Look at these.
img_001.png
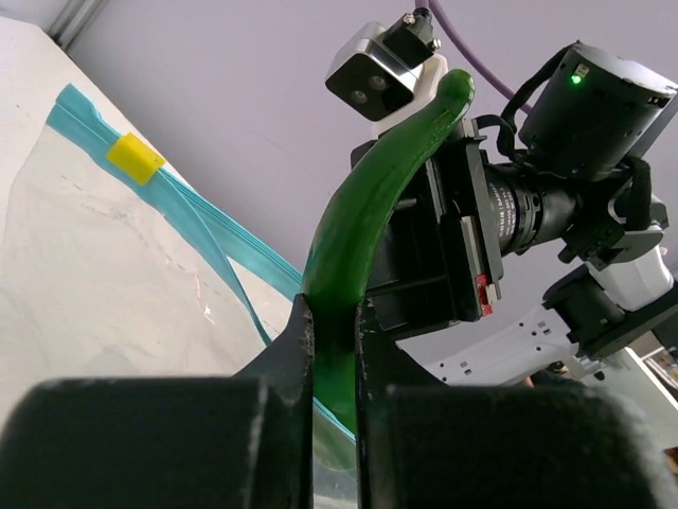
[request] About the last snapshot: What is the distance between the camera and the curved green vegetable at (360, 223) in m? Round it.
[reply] 0.12 metres.
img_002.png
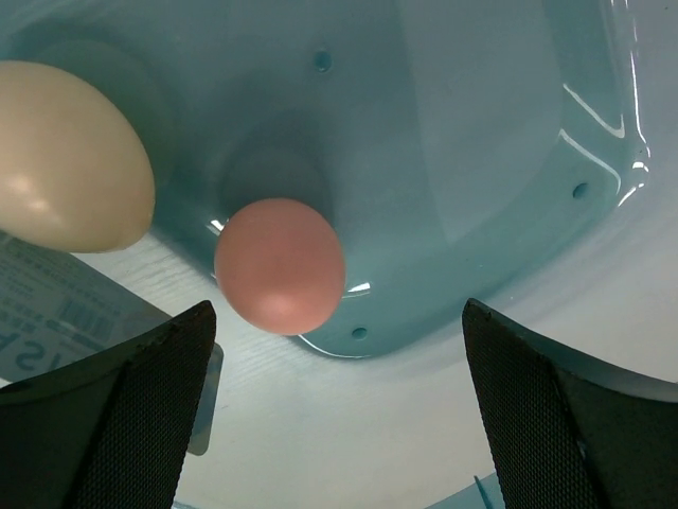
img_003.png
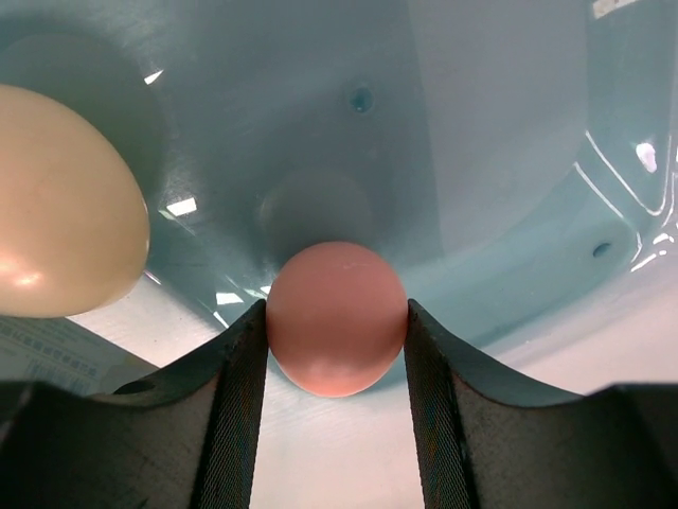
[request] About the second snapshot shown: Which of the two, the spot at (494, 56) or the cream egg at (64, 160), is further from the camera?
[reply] The spot at (494, 56).
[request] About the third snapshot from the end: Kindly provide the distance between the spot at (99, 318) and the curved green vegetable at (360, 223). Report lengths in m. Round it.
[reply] 0.36 metres.
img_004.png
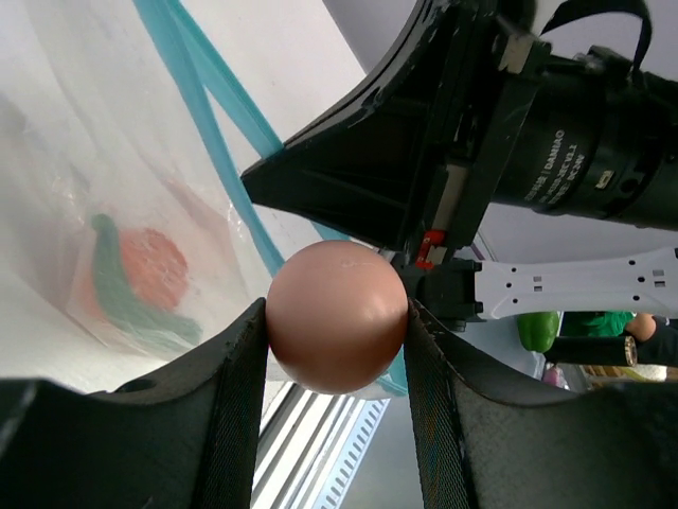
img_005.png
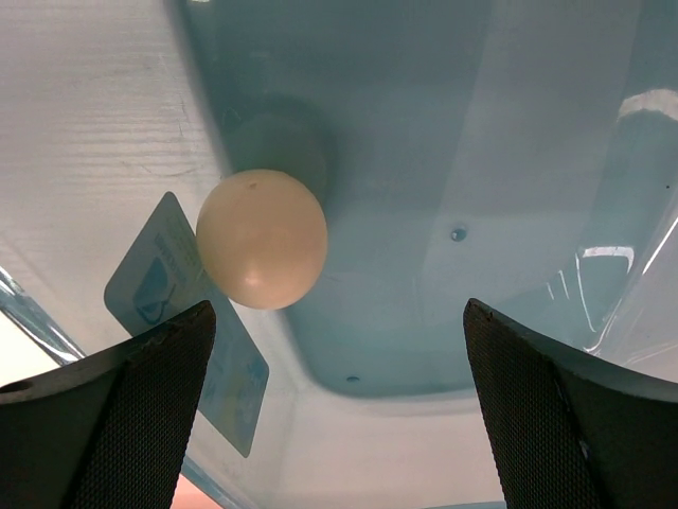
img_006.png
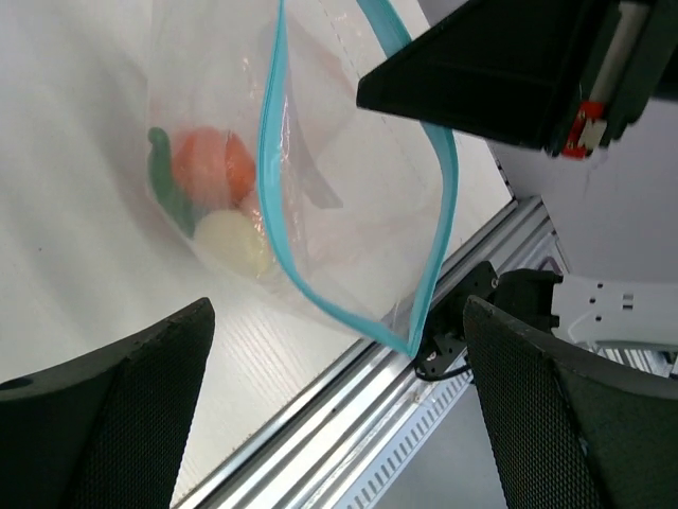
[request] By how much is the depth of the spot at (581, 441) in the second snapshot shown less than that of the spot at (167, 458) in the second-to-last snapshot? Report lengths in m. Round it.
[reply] 0.03 metres.
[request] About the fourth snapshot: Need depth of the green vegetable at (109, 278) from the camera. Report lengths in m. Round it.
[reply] 0.34 metres.
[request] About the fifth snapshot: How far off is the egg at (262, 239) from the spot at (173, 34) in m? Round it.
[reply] 0.07 metres.
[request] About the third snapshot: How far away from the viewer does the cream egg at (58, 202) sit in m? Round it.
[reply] 0.09 metres.
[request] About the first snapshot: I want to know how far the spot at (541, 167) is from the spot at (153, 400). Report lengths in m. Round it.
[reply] 0.25 metres.
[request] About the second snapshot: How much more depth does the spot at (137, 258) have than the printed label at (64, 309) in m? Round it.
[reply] 0.04 metres.
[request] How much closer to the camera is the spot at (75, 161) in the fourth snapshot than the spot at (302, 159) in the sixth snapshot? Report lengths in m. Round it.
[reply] 0.13 metres.
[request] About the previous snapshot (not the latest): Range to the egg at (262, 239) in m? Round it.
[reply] 0.13 metres.
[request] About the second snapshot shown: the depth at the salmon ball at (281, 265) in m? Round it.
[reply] 0.14 metres.
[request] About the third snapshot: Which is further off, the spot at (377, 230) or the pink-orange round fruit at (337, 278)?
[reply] The spot at (377, 230).
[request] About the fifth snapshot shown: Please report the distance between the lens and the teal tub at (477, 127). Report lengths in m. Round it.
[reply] 0.16 metres.
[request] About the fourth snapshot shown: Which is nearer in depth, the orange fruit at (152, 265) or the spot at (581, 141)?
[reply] The spot at (581, 141).
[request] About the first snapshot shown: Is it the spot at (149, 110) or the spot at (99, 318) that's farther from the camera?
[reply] The spot at (149, 110).
